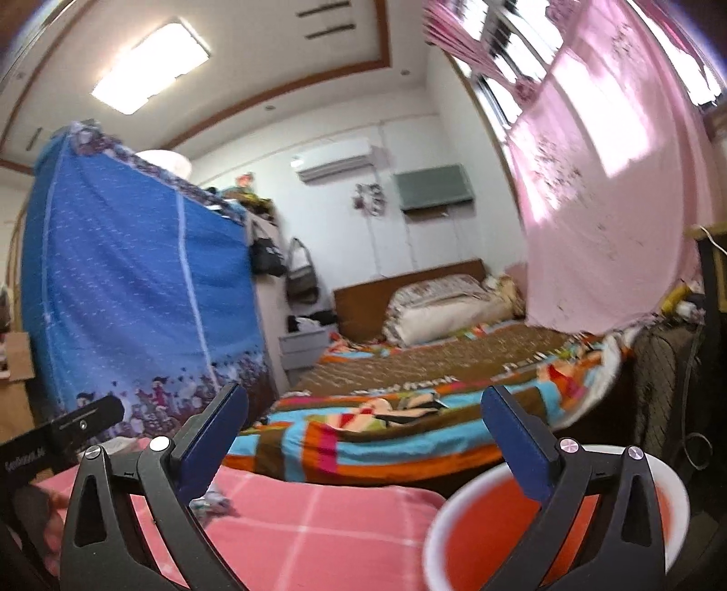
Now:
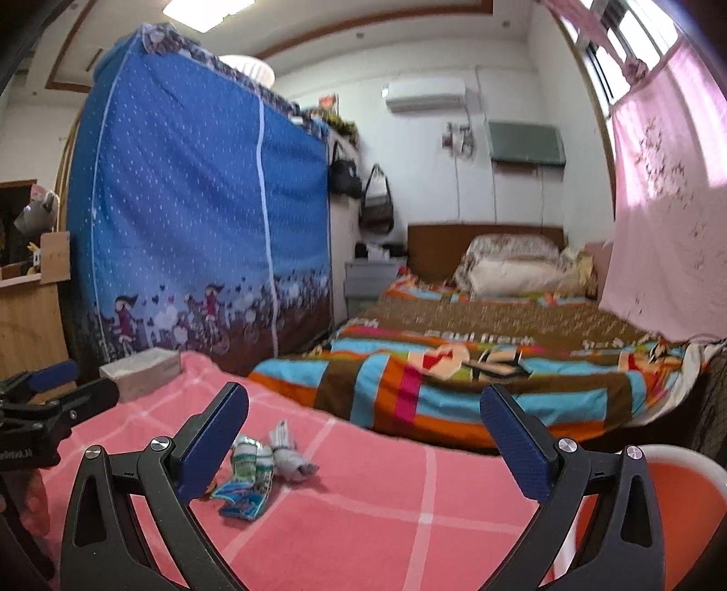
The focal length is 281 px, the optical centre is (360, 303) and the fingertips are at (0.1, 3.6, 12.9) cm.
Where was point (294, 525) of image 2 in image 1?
[220, 538]
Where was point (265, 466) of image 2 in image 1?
[199, 504]
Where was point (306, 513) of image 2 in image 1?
[227, 530]
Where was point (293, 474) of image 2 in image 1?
[217, 508]
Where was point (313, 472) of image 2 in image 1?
[230, 505]
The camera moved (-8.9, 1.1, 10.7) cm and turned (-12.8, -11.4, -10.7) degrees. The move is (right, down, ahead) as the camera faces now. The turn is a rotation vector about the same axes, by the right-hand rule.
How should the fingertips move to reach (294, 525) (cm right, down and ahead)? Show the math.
In image 1: (220, 538)
Lens distortion: too large to triangulate
Depth by eye ≈ 13.7 cm
Right of the camera ≈ -4.3 cm
Down from the camera ≈ 14.6 cm
Offset = (right, down, depth) − fingertips = (-4.3, 14.6, 13.7) − (0.1, 3.6, 12.9) = (-4.4, 11.0, 0.8) cm
Between the fingers? no
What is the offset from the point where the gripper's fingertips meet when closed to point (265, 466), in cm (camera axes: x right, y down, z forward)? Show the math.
In image 1: (199, 504)
Lens distortion: too large to triangulate
Depth by eye ≈ 17.7 cm
Right of the camera ≈ -7.2 cm
Down from the camera ≈ 12.3 cm
Offset = (right, down, depth) − fingertips = (-7.2, 12.3, 17.7) − (0.1, 3.6, 12.9) = (-7.3, 8.7, 4.8) cm
Between the fingers? no
